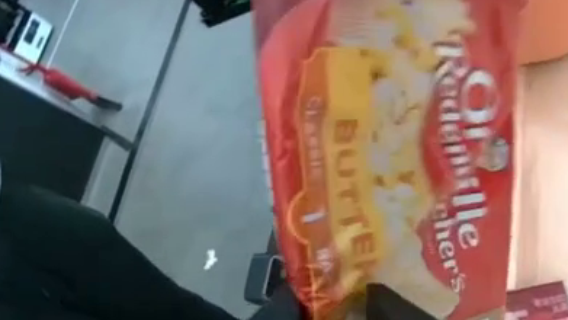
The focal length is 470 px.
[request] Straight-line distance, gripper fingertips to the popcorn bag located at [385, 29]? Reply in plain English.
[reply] Around 6.2 cm, I'd say.
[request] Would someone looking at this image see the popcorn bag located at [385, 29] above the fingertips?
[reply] Yes.
